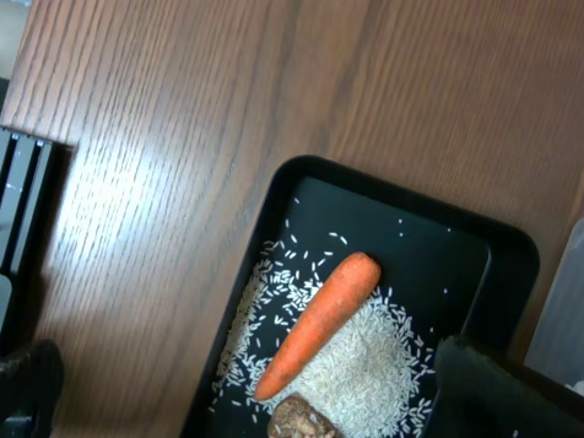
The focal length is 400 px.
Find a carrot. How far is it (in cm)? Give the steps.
Location: (351, 282)
Endpoints: (260, 399), (370, 258)
Apparent span = sqrt((370 - 260)^2 + (399 - 258)^2) = 179 px
True span: about 13.5 cm
Distance = focal length * true span / apparent span = 400 * 13.5 / 179 = 30.2 cm
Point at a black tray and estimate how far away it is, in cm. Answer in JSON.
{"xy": [458, 259], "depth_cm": 29.8}
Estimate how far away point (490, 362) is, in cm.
7.6
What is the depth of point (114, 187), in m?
0.312
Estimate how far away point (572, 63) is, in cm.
29.5
